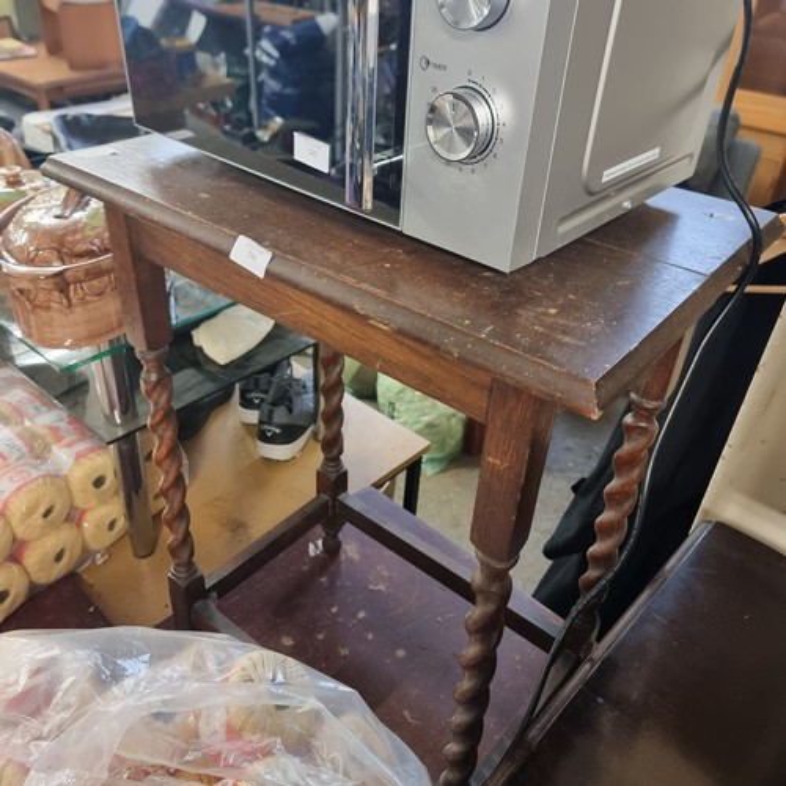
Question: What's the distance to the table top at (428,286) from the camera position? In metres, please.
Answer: 1.238 m

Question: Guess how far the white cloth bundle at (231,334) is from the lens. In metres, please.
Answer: 1.916 m

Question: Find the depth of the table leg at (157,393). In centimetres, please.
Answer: 153.6 cm

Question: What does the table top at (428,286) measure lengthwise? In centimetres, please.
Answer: 70.2 cm

